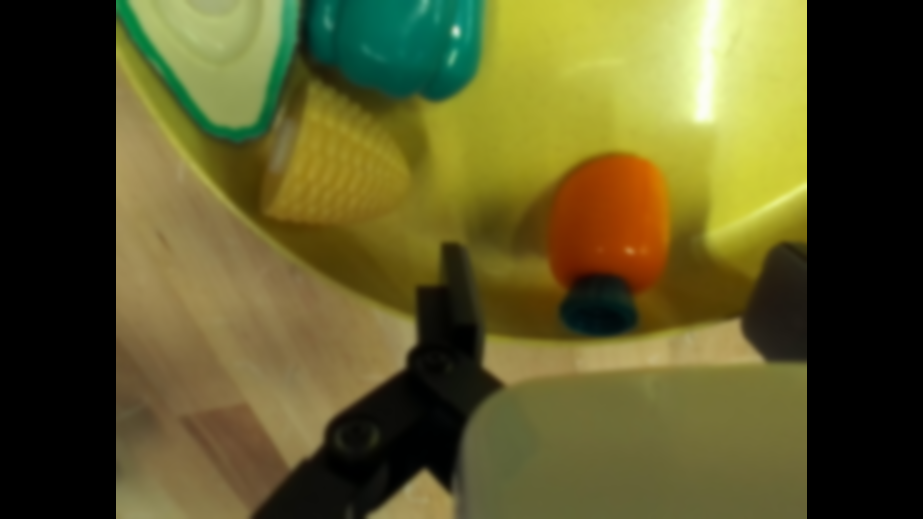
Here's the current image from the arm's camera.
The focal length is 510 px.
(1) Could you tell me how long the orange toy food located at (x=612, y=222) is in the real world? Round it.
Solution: ~0.05 metres
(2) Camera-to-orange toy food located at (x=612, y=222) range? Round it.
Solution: ~0.15 metres
